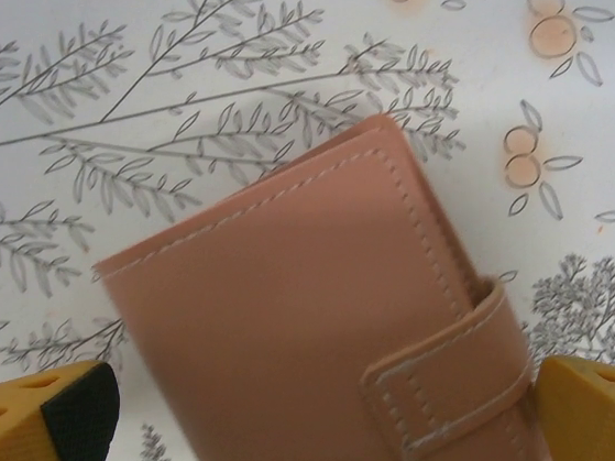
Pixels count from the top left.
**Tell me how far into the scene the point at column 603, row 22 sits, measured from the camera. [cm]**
Roughly 11.3cm

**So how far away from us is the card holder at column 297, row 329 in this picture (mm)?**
Roughly 87mm

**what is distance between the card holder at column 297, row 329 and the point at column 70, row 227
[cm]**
Roughly 6.7cm

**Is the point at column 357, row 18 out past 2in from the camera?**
Yes

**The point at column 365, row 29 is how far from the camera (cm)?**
Roughly 11.2cm

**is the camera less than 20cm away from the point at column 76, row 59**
Yes

